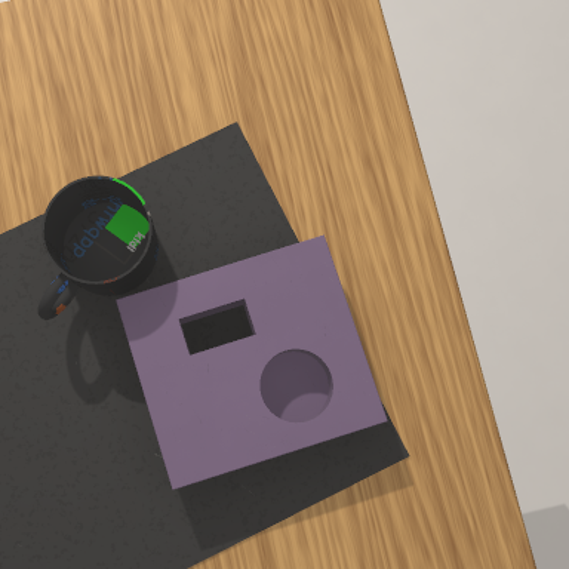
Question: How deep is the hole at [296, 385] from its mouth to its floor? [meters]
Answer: 0.026

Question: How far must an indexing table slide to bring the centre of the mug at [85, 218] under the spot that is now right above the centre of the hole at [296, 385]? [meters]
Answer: 0.178

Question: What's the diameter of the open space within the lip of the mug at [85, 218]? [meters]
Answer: 0.074

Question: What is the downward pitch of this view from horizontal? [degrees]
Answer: 81

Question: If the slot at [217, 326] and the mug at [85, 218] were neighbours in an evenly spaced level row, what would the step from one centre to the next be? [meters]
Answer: 0.107

